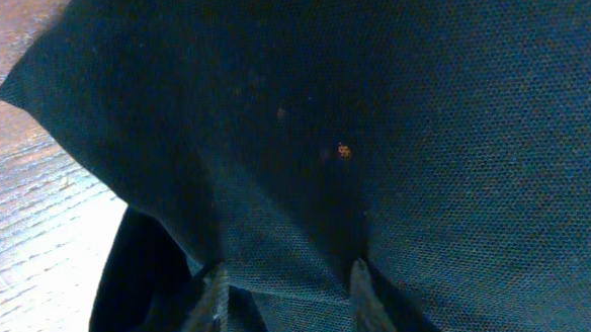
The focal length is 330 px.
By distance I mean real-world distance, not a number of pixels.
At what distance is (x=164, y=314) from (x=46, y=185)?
0.299ft

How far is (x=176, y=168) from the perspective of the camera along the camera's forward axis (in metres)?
0.095

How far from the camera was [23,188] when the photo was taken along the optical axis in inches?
4.63

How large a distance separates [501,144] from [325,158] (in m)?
0.041

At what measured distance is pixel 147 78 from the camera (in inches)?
3.70

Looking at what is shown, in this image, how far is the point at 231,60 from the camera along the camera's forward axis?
0.291 ft

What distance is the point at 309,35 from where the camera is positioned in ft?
0.273

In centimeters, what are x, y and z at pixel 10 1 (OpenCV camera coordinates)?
(-9.0, -5.2, 10.1)

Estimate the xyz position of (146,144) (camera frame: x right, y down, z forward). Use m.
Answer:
(-0.044, -0.006, 0.096)

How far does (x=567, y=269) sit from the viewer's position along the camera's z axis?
78 mm

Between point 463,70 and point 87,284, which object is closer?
point 463,70

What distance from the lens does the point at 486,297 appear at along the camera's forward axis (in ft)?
0.273

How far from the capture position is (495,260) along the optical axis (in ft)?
0.263

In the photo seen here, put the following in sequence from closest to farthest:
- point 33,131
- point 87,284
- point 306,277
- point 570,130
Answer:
point 570,130
point 306,277
point 33,131
point 87,284

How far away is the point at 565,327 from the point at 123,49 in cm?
14.2

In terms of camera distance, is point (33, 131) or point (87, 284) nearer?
point (33, 131)

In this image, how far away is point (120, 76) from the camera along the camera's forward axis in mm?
95

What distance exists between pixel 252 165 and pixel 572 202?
7.6 centimetres

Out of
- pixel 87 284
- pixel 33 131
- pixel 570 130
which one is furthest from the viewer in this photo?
pixel 87 284

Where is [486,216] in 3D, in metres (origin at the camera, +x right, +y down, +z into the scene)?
(0.045, 0.012, 0.079)

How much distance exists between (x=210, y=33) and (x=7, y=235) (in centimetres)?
11.0

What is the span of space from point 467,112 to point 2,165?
0.149 metres
